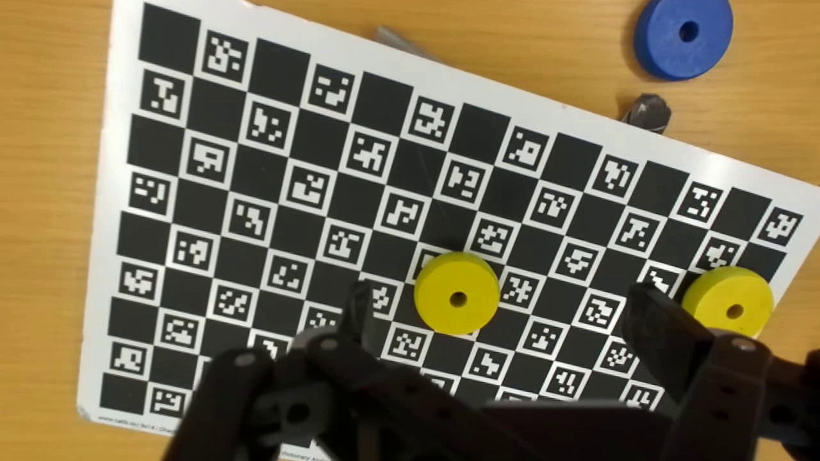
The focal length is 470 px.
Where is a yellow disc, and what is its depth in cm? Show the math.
Location: (457, 293)
Opposite edges: (414, 293), (499, 293)
Apparent size = 499 - 414 = 85 px
Physical size ≈ 3.7 cm
Distance from the camera = focal length · physical size / apparent size = 470 · 3.7 / 85 = 20.5 cm
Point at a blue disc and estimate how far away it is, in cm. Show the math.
Location: (684, 26)
Opposite edges: (633, 40), (729, 40)
Apparent size = 729 - 633 = 96 px
Physical size ≈ 3.8 cm
Distance from the camera = focal length · physical size / apparent size = 470 · 3.8 / 96 = 18.6 cm
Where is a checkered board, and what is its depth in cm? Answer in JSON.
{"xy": [317, 161], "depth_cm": 18.9}
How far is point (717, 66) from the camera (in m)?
0.204
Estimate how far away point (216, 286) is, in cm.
20.5
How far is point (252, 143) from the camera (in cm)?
18.5
